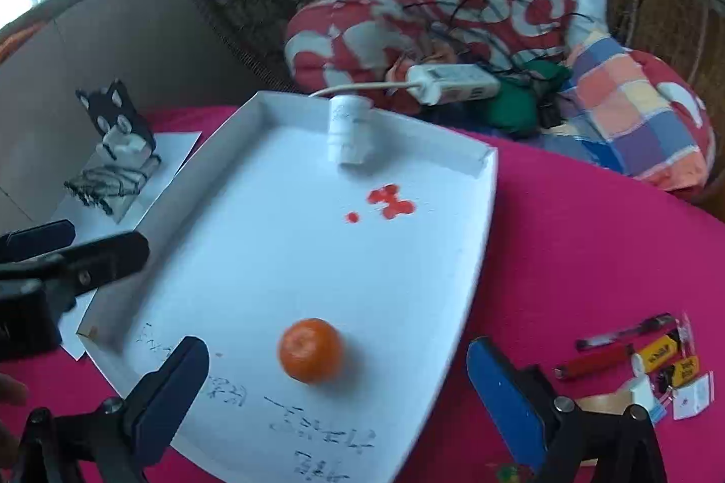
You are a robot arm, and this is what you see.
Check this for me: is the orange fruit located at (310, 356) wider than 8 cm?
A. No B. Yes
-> A. No
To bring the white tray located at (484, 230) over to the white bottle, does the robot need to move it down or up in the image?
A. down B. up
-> B. up
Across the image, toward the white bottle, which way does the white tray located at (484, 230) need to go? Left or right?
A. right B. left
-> B. left
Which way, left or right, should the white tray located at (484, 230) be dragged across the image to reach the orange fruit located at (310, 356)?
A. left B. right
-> A. left
